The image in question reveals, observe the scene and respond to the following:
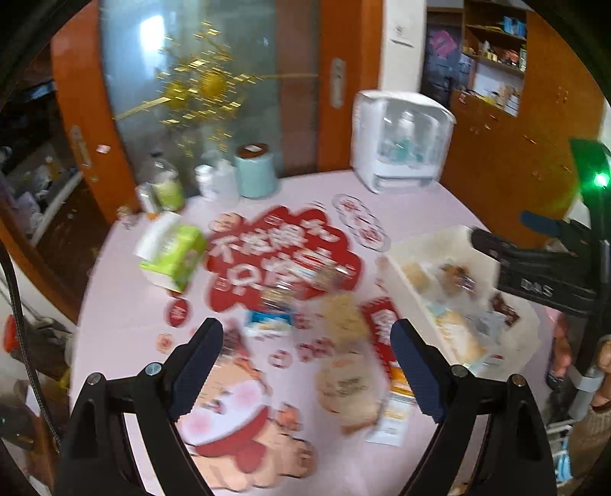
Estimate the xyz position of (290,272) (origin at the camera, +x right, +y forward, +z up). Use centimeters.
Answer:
(-2.7, 46.5, -2.7)

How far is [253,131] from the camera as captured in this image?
2.005ft

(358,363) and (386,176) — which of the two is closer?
(358,363)

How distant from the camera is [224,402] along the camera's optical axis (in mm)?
296

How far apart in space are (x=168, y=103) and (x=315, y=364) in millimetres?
709

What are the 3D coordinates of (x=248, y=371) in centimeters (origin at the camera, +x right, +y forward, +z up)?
(-8.8, 33.4, -17.8)

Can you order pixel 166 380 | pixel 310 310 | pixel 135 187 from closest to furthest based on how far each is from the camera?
pixel 166 380, pixel 310 310, pixel 135 187

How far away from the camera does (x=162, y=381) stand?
0.212 feet

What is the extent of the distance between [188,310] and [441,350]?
0.438m

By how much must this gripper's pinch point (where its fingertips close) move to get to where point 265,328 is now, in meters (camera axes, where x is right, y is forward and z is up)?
(-0.062, 0.236, -0.079)

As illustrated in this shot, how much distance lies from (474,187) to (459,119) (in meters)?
0.645

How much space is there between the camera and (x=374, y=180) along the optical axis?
61.0 cm

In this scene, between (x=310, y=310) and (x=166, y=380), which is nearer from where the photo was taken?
(x=166, y=380)

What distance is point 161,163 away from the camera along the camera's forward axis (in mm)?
497

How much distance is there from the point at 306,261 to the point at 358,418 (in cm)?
30.4

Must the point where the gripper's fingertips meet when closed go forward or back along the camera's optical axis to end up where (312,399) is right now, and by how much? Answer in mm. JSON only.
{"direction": "forward", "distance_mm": 175}

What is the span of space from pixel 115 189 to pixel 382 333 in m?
0.824

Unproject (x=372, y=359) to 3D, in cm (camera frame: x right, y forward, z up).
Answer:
(11.1, 34.5, -16.4)

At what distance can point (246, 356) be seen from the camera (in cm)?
35.1

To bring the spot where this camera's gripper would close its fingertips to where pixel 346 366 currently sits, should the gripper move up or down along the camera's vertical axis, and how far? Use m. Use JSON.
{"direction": "down", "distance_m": 0.129}

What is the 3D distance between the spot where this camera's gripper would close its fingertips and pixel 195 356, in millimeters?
65

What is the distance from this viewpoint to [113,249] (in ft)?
1.686

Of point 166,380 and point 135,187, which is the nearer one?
point 166,380

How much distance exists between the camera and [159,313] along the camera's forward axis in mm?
394

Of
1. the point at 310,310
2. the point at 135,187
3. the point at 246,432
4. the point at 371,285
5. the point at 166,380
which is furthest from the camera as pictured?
the point at 135,187

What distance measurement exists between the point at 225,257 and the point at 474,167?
83.73 inches
